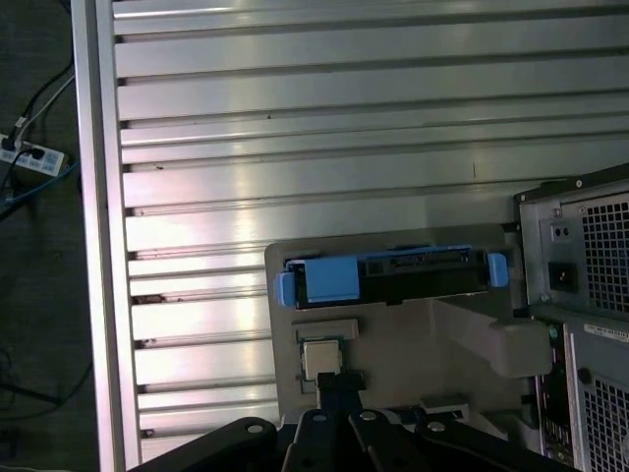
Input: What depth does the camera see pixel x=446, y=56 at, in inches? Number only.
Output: 14.3
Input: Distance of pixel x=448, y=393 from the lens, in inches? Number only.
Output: 13.6
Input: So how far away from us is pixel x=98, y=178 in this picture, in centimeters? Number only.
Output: 35.2
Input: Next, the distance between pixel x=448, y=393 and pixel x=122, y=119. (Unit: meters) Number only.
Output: 0.386
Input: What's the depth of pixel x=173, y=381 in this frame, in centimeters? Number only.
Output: 34.9
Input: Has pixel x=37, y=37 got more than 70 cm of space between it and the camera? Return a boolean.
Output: True
